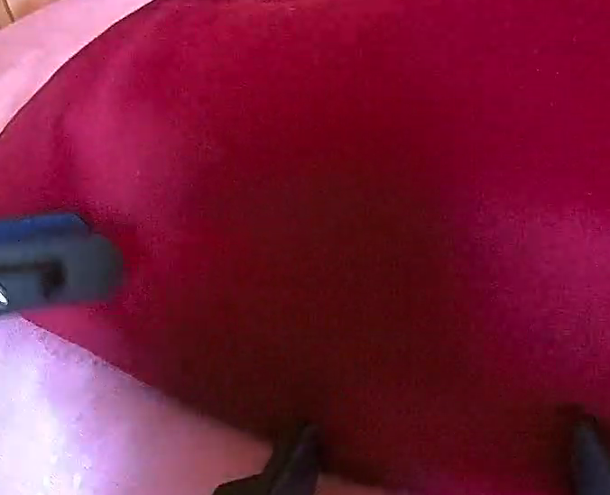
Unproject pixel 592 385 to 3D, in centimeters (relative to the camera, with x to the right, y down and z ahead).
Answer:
(6.3, 3.0, 10.9)

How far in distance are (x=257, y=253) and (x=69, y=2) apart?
28.46 inches

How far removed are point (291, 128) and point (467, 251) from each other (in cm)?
7.0

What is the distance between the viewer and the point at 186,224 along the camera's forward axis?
0.175 meters

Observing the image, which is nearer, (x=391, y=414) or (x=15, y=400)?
(x=391, y=414)

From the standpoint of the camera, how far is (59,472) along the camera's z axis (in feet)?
0.506

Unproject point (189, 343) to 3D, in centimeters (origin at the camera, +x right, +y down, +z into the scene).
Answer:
(-3.5, 2.7, 16.1)

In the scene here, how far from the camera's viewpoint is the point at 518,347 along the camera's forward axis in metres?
0.120

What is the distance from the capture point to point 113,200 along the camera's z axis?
19.5 cm

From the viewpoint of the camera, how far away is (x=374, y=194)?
15.0cm

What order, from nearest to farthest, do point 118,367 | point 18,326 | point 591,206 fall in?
1. point 591,206
2. point 118,367
3. point 18,326

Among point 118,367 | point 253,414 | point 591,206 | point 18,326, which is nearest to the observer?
point 591,206

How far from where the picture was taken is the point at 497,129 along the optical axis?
14.0 centimetres

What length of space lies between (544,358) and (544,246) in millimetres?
27

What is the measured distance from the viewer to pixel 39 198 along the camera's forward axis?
0.212 m

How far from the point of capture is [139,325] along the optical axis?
6.76 inches

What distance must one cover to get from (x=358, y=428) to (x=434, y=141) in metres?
0.078

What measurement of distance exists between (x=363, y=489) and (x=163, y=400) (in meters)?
0.069

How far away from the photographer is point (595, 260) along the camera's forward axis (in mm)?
116

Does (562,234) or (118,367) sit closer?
(562,234)

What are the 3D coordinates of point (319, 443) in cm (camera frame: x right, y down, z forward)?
(0.2, 4.7, 13.0)

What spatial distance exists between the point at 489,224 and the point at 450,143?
0.087ft
